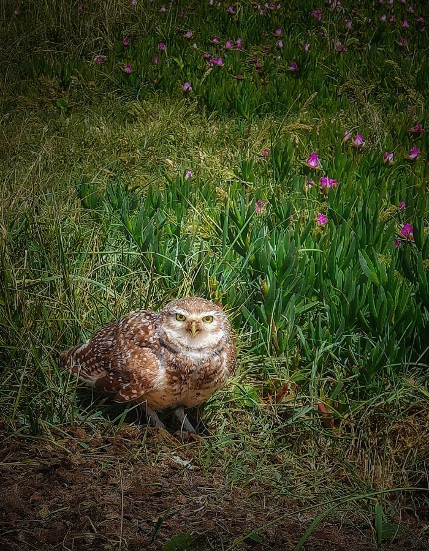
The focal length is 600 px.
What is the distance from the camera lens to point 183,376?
2211 mm

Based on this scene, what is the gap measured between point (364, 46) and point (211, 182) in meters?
3.09

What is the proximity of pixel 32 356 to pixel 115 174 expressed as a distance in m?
1.56

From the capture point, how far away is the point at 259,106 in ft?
16.2

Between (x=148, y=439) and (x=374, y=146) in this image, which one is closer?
(x=148, y=439)

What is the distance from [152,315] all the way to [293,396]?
27.5 inches

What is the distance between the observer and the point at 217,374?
2.26 metres

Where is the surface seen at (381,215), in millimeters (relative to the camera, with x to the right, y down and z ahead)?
(914, -330, 3305)

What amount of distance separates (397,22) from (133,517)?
6.14m

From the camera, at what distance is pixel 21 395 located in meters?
2.28

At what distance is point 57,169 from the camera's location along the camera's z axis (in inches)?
158

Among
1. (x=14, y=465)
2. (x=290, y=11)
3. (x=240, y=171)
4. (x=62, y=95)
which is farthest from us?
(x=290, y=11)

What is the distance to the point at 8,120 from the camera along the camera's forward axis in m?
4.84

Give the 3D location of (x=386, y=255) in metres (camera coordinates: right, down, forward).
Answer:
(0.87, -0.10, 3.04)

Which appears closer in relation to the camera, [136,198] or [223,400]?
[223,400]

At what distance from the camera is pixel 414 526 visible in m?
1.98

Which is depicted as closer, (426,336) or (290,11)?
(426,336)

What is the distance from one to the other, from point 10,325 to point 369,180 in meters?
2.27

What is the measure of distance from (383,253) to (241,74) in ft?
9.59

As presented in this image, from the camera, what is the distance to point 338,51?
569 centimetres

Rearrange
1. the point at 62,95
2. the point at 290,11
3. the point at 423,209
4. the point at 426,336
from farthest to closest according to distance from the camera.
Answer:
the point at 290,11
the point at 62,95
the point at 423,209
the point at 426,336

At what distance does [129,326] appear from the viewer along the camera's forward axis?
235 centimetres

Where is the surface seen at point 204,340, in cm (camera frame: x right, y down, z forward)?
(-4, 24, 224)
